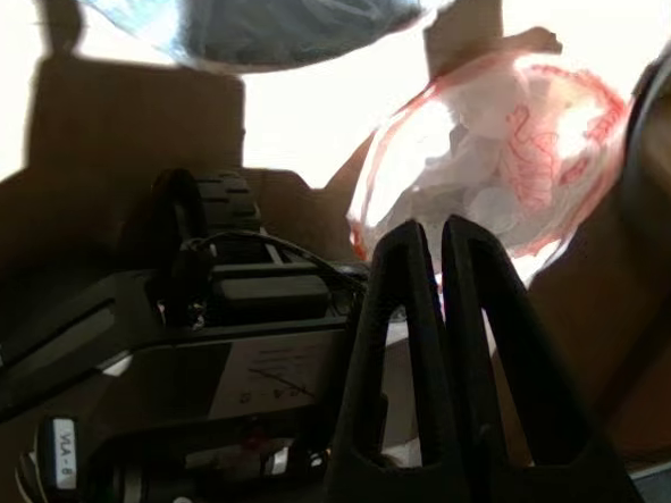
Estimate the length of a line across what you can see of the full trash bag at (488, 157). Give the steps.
Physical span ~ 25.0 cm
Endpoints: (370, 141), (616, 176)
Span in the image = sqrt((616 - 370)**2 + (176 - 141)**2) = 248 px
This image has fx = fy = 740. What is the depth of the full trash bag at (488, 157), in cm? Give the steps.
Distance = focal length * physical span / span in the image = 740 * 25.0 / 248 = 74.6 cm
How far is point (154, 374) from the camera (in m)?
0.514
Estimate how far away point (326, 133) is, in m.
0.758
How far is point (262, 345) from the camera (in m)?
0.543
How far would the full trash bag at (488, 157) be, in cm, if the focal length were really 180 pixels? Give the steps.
Distance = focal length * physical span / span in the image = 180 * 25.0 / 248 = 18.1 cm
